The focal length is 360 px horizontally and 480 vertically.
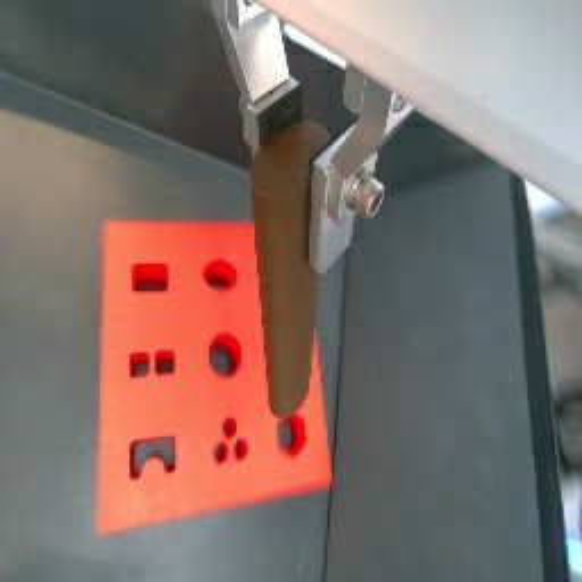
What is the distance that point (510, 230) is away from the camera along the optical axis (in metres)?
0.405

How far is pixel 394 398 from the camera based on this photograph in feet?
1.374

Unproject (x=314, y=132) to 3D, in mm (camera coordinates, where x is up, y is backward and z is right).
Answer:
(45, -134, 12)

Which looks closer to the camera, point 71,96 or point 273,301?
point 273,301

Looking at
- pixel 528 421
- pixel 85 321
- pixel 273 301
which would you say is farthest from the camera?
pixel 85 321

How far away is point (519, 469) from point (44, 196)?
1.811ft

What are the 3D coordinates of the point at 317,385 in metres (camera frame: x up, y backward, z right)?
(-0.081, -0.405, 0.037)

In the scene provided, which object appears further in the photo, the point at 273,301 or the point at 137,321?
the point at 137,321

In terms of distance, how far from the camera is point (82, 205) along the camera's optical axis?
0.421m

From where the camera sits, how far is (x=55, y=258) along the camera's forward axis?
39.8 centimetres

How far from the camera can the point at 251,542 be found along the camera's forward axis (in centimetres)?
39.0

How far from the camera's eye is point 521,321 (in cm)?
37.3

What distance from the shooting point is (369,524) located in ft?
1.284

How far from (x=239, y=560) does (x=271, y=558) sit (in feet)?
0.118

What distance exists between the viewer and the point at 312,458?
1.259 ft

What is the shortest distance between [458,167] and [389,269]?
0.438 feet

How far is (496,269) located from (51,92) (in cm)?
56.3

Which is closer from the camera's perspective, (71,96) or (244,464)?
(244,464)

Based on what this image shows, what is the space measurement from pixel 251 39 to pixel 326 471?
344mm

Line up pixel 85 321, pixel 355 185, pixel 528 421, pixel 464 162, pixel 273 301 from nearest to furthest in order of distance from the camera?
pixel 355 185
pixel 273 301
pixel 528 421
pixel 85 321
pixel 464 162

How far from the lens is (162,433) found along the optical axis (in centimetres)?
34.4

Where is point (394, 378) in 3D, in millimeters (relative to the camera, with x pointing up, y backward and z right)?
(-79, -427, 133)

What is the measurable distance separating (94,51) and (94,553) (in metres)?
0.408
